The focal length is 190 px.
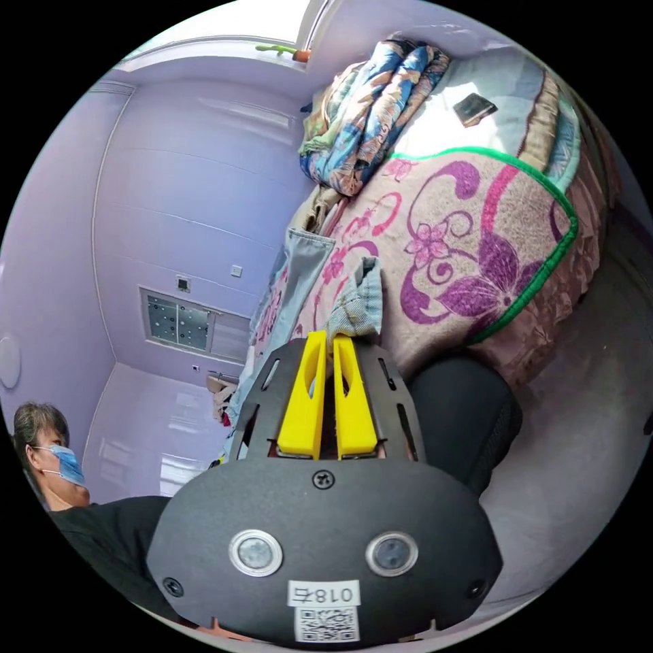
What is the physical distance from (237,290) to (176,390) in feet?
7.128

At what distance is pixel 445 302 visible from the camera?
0.209 m

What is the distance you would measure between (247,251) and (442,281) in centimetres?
185.1

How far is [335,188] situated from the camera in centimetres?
53.3

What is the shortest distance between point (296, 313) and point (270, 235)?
51.60 inches

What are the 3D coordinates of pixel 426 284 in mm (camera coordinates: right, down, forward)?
(133, -67, 235)

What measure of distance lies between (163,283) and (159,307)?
0.378 m

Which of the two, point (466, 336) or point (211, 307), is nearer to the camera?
point (466, 336)

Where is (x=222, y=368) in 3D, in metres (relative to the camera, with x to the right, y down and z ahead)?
(-1.620, 0.521, 2.613)

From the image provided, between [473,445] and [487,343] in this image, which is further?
[487,343]

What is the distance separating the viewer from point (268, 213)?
4.747 ft

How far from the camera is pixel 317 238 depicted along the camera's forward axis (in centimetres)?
59.2

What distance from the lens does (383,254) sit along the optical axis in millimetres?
332

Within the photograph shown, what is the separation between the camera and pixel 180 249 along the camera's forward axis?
1.445m

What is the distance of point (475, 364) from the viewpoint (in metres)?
0.193

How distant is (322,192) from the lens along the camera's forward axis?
25.22 inches

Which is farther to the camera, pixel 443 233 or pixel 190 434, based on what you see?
pixel 190 434
